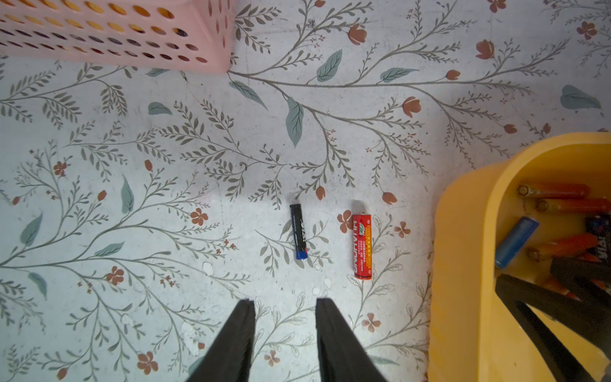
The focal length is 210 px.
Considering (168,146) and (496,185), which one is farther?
(168,146)

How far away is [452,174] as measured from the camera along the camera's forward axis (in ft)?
0.587

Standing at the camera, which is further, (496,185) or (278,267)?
(278,267)

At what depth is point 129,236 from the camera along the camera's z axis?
19.4 cm

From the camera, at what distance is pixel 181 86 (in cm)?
19.6

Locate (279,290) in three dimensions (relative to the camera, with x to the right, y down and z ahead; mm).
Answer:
(-10, 81, 183)

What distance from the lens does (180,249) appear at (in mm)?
191

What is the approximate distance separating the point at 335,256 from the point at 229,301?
0.098 meters

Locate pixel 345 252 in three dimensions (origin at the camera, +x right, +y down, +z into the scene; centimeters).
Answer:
(4.6, 5.1, 18.2)

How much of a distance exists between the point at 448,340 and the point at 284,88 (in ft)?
0.696

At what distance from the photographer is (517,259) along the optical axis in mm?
166

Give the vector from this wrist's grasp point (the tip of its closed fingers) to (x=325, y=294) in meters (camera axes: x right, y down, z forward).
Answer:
(0.028, 0.034, 0.085)

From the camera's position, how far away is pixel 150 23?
134 millimetres

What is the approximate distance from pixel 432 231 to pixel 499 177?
0.253 ft

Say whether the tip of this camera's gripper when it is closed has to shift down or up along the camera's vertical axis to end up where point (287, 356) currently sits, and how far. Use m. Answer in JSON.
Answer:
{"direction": "down", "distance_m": 0.081}

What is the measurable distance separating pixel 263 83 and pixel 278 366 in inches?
8.99

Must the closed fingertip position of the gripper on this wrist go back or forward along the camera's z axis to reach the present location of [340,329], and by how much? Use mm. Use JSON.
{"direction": "back", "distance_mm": 23}

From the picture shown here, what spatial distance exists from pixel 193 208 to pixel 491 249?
0.679 ft

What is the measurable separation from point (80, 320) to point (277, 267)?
18.6cm

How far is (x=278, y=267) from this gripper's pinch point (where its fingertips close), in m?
0.091

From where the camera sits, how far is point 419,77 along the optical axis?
0.182 metres

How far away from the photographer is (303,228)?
0.177 metres

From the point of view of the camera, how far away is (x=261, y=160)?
0.623ft

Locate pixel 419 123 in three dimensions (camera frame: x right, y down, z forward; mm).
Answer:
(110, -52, 182)

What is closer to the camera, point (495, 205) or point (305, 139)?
point (495, 205)
